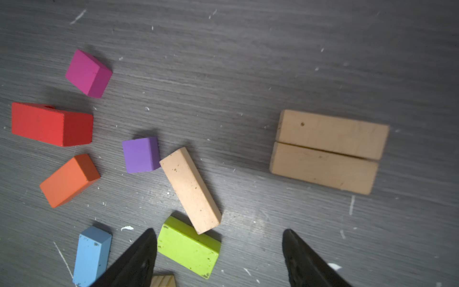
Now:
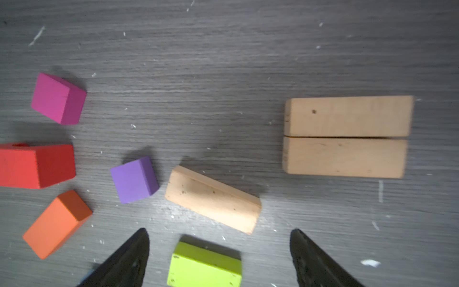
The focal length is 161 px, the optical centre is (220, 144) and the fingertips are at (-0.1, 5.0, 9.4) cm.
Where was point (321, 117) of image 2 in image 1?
[307, 130]
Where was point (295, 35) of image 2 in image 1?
[298, 55]
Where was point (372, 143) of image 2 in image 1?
[347, 160]
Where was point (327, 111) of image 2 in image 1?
[314, 125]
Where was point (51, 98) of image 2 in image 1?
[83, 72]
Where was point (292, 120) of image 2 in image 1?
[282, 128]
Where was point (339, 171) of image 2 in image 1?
[316, 179]
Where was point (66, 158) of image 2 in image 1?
[86, 125]
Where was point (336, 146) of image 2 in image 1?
[316, 157]
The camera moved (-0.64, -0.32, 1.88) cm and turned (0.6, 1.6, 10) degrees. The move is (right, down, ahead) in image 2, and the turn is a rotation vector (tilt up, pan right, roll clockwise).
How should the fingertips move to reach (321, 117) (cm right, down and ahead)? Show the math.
In image 1: (307, 130)
Lens distortion: small
Without the rotation = (307, 130) rotated by (-0.6, -1.6, -10) degrees = (298, 118)
Disparity in x = 298 - 321 = -23 px
Pixels from centre = 298 - 220 = 78 px
Depth = (focal length · move right - pixels from centre · move ahead) / disparity = (161 · (-0.64) - 78 · 1.88) / (-23) = (-103.04 - 146.64) / (-23) = -249.68 / (-23) = 10.9 cm
Right of the camera = (x - centre x) · depth / focal length = (321 - 220) · 10.9 / 161 = 6.8 cm
Down from the camera = (y - centre y) · depth / focal length = (117 - 144) · 10.9 / 161 = -1.8 cm
From the fingertips = (right, down, depth) - fingertips = (6.8, -1.8, 10.9) - (-0.1, 5.0, 9.4) = (6.9, -6.8, 1.5) cm
Between the fingers? no
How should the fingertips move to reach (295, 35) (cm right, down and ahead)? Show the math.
In image 1: (298, 55)
Lens distortion: small
Without the rotation = (298, 55) rotated by (-0.6, -1.6, -10) degrees = (276, 47)
Disparity in x = 276 - 295 = -19 px
Pixels from centre = 276 - 220 = 56 px
Depth = (focal length · move right - pixels from centre · move ahead) / disparity = (161 · (-0.64) - 56 · 1.88) / (-19) = (-103.04 - 105.28) / (-19) = -208.32 / (-19) = 11.0 cm
Right of the camera ≈ 5.1 cm
Down from the camera ≈ -7.0 cm
From the fingertips = (right, down, depth) - fingertips = (5.1, -7.0, 11.0) - (-0.1, 5.0, 9.4) = (5.2, -12.0, 1.6) cm
Between the fingers? no
